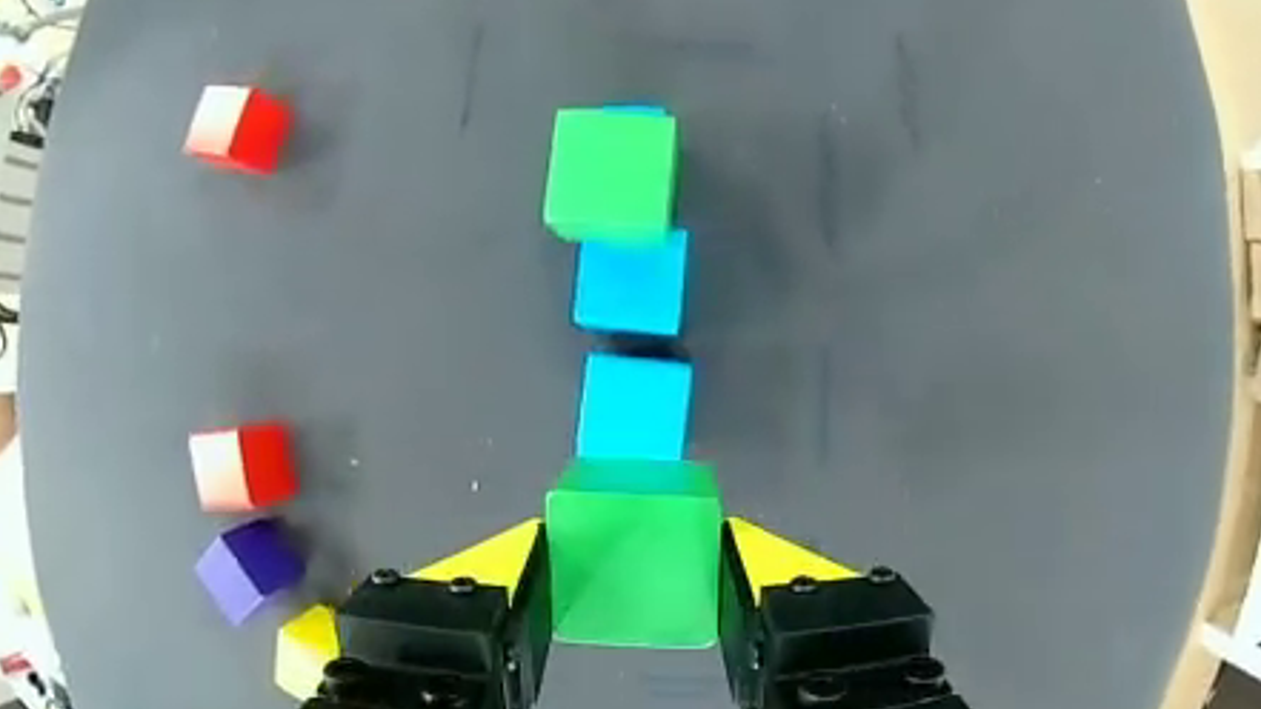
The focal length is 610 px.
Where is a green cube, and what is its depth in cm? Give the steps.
Position in the image: (610, 192)
Edge pixels: (610, 110), (610, 241)
Span in the image = 241 - 110 = 131 px
True span ≈ 3.3 cm
Depth = focal length * true span / span in the image = 610 * 3.3 / 131 = 15.4 cm
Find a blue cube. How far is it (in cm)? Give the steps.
Position in the image: (633, 398)
Edge pixels: (581, 404), (686, 416)
Span in the image = sqrt((686 - 581)^2 + (416 - 404)^2) = 106 px
True span ≈ 3.0 cm
Depth = focal length * true span / span in the image = 610 * 3.0 / 106 = 17.3 cm
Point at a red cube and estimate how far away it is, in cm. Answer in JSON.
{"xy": [241, 464], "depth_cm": 17.5}
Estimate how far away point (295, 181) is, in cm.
21.1
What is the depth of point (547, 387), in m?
0.20
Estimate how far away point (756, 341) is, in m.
0.20
